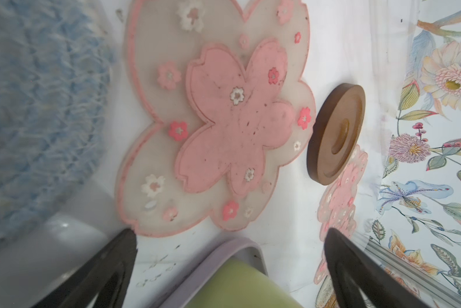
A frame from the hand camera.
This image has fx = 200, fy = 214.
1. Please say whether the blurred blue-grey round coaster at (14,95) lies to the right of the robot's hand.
No
